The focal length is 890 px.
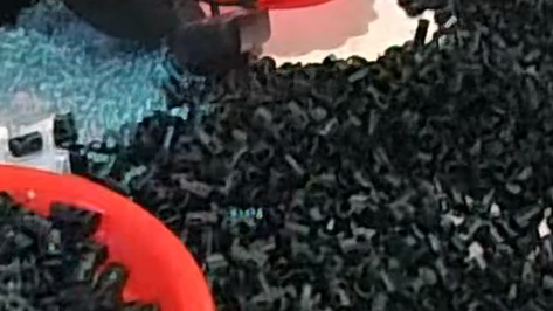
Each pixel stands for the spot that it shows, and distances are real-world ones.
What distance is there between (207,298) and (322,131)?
0.149 meters

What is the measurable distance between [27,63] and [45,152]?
3.91 inches

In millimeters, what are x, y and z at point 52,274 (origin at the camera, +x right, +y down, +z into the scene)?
(-107, 57, 440)

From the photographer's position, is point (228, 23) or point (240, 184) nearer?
point (240, 184)

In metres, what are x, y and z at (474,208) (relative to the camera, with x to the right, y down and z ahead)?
(0.121, 0.033, 0.546)

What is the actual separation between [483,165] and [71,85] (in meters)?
0.281

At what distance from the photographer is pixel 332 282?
0.463 meters

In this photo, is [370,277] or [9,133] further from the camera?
[9,133]

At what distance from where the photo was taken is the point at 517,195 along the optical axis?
1.815 feet

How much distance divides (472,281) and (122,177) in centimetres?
20.5

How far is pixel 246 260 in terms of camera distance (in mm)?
459

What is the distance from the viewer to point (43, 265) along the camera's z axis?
1.465ft

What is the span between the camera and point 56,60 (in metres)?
0.634

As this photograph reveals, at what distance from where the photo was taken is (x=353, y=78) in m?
0.582

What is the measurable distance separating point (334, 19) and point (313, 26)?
0.085 feet

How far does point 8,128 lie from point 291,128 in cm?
18.1

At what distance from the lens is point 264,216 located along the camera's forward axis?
491mm

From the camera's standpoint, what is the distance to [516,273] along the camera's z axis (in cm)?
49.2

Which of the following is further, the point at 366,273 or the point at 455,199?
the point at 455,199

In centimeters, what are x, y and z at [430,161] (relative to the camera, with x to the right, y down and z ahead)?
(9.8, 0.4, 56.5)

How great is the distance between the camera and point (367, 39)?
2.387ft
